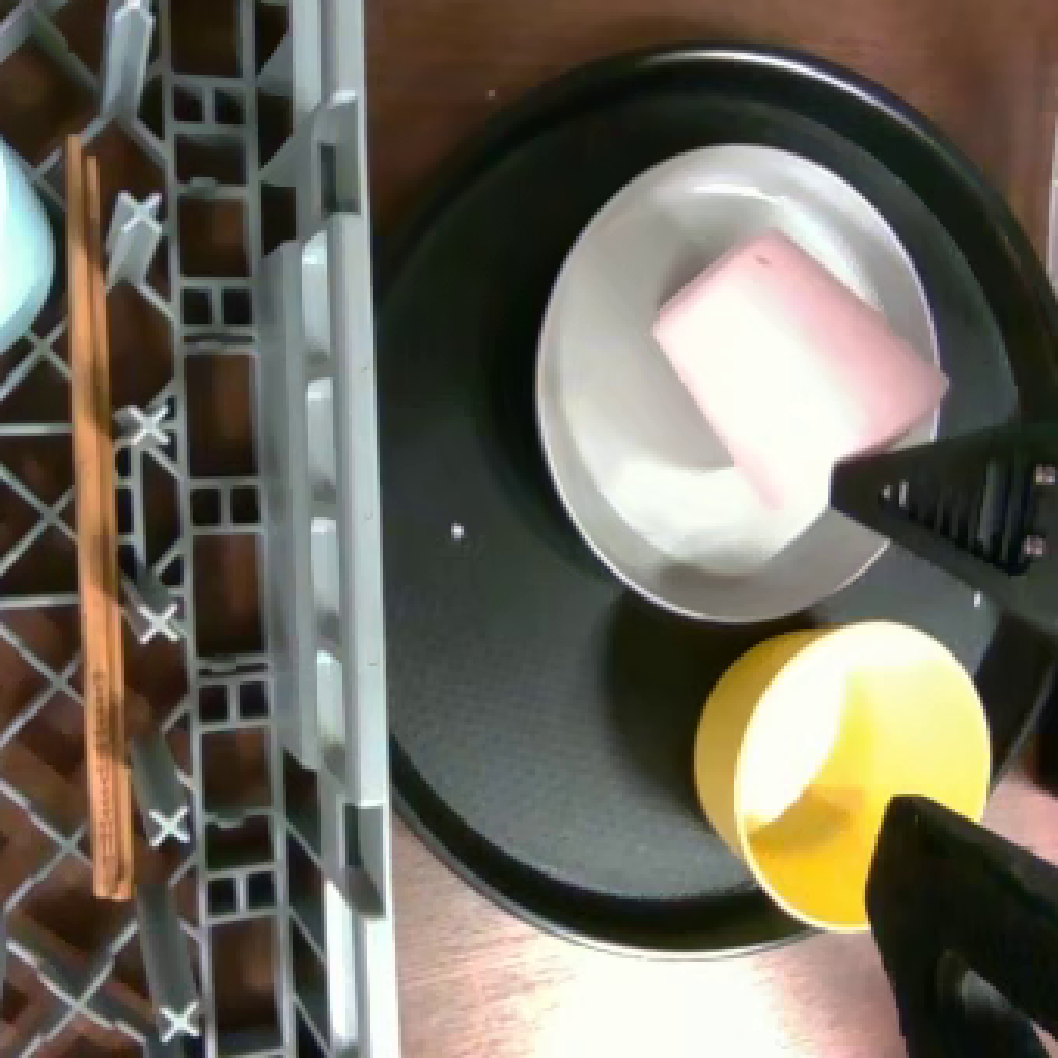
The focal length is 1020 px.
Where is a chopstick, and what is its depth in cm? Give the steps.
Location: (98, 574)
Endpoints: (76, 138), (114, 896)
Apparent size = √((114 - 76)² + (896 - 138)²) = 759 px
Physical size ≈ 24.1 cm
Distance = focal length × physical size / apparent size = 1020 × 24.1 / 759 = 32.4 cm
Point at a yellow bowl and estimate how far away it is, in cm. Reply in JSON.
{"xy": [844, 720], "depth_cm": 43.7}
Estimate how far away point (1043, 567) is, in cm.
28.8
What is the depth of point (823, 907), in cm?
39.0
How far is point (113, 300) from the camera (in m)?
0.335
